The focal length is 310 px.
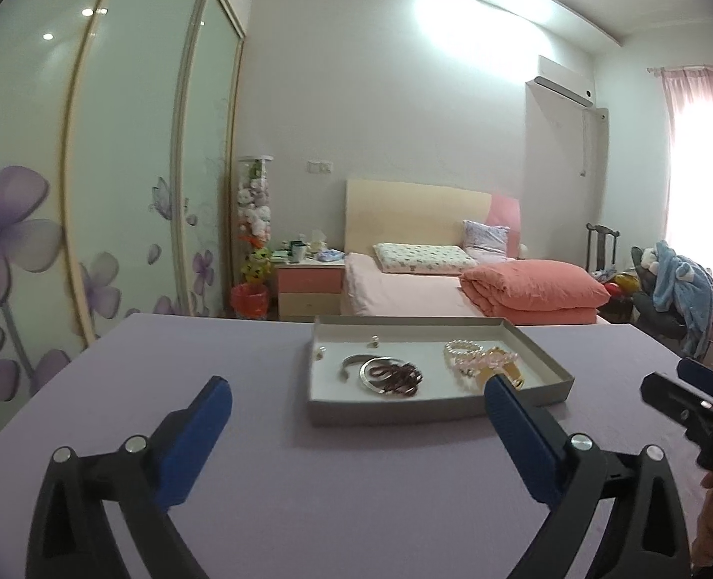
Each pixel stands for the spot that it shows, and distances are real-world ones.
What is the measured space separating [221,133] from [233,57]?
2.160 ft

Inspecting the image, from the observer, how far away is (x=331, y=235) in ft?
7.65

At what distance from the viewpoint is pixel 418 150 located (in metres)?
2.20

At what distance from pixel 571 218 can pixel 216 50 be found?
3.35m

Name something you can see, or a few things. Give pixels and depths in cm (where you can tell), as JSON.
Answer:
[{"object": "silver cuff", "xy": [352, 361], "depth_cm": 40.8}, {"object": "white pearl bracelet", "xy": [463, 349]}, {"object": "shallow grey tray", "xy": [434, 409], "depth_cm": 29.0}, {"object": "bed", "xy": [460, 287], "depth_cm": 173.2}, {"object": "dark red bead string", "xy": [391, 377]}]

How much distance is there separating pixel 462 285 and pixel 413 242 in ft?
2.42

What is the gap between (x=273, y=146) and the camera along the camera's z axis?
81.79 inches

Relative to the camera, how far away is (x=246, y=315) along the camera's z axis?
1.96m

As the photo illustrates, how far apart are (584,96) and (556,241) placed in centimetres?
160.5

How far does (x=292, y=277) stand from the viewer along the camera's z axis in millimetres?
2040

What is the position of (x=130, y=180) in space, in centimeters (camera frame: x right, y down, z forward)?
(-87.8, -42.7, 90.1)

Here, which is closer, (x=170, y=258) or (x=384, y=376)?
(x=384, y=376)

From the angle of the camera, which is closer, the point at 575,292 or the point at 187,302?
the point at 575,292

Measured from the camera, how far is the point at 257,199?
6.544ft

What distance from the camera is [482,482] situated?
0.22 metres

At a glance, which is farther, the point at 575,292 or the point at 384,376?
the point at 575,292

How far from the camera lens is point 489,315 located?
1.36 meters

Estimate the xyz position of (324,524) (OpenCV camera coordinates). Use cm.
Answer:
(-2.4, 17.6, 18.1)
